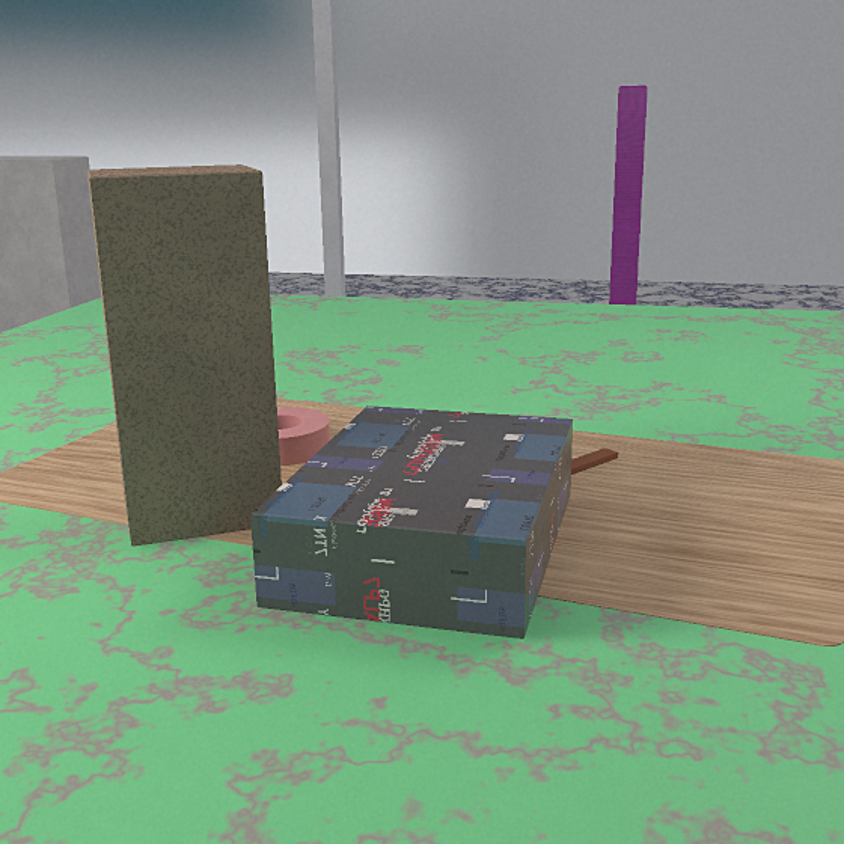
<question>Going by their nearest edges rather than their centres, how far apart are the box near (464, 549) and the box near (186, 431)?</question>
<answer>roughly 2.4 centimeters</answer>
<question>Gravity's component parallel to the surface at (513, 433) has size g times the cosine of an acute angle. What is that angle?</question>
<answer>roughly 90 deg</answer>
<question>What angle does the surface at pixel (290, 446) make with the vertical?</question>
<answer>roughly 0 deg</answer>
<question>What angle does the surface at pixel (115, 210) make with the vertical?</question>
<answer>roughly 0 deg</answer>
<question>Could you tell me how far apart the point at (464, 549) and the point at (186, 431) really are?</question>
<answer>roughly 17.7 centimeters</answer>
